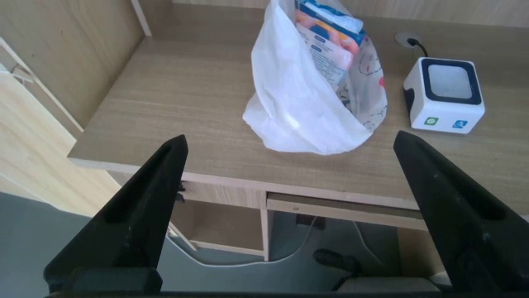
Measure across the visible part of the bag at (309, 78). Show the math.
Real span ≈ 21.1 cm
Endpoints: (252, 71), (384, 89)
Span in pixels = √((384 − 252)² + (89 − 71)²) = 133 px
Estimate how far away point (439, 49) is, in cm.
57.1
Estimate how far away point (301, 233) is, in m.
1.04
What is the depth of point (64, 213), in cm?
114.5
